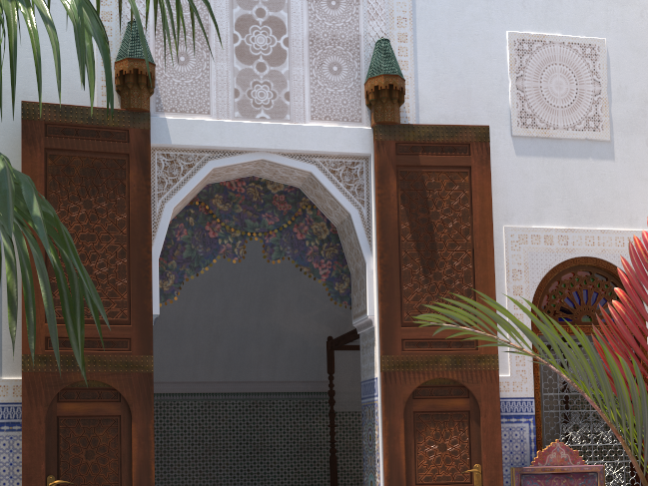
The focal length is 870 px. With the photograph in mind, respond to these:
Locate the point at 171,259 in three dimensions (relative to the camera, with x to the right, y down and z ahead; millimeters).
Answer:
(-761, 83, 4367)

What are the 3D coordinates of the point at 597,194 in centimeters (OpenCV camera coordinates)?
(141, -24, 473)

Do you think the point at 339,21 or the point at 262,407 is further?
the point at 262,407

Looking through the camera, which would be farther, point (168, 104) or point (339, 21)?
point (339, 21)

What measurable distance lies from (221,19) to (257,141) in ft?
2.02

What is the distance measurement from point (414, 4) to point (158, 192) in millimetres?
1643

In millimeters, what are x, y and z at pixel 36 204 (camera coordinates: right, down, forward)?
(-832, -114, 2537)

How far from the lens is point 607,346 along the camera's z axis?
366 centimetres

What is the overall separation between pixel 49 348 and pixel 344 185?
1628 millimetres

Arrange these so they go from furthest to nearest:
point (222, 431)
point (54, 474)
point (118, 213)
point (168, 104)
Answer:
1. point (222, 431)
2. point (168, 104)
3. point (118, 213)
4. point (54, 474)

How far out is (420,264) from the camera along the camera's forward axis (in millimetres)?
4294

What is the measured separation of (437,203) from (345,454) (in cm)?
314

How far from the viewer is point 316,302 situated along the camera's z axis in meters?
7.10

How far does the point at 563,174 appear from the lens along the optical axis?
4706 mm

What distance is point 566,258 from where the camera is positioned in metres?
4.60

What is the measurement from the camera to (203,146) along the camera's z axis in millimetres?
4235

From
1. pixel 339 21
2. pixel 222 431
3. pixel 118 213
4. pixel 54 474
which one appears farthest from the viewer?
pixel 222 431

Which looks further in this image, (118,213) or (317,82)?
(317,82)

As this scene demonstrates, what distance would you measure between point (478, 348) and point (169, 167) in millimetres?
1709

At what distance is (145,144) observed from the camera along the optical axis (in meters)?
4.10

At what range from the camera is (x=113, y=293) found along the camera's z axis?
3.89 metres

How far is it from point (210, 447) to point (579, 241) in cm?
334

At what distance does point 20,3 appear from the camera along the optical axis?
8.80ft
